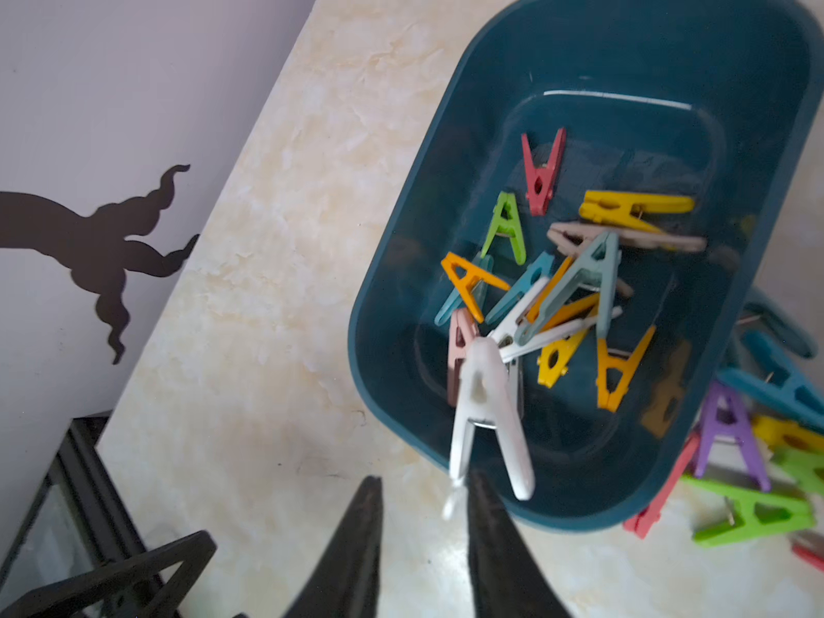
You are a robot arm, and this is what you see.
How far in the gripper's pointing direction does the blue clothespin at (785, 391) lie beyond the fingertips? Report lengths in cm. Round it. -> 7 cm
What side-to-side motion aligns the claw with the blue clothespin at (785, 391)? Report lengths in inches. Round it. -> right 7 in
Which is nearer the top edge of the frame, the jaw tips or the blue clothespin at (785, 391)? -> the blue clothespin at (785, 391)
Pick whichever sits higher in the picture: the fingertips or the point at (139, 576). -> the fingertips
